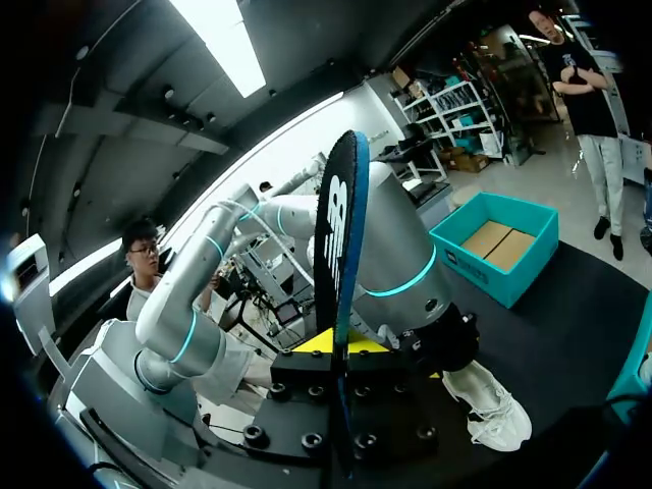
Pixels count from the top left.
pixel <436, 85> camera depth	2.53 m
pixel <301, 93> camera range	3.80 m
deeper of pixel <240, 314> and pixel <277, 116>	pixel <277, 116>
camera depth of pixel <198, 162>	3.86 m
pixel <490, 300> range from camera	0.50 m
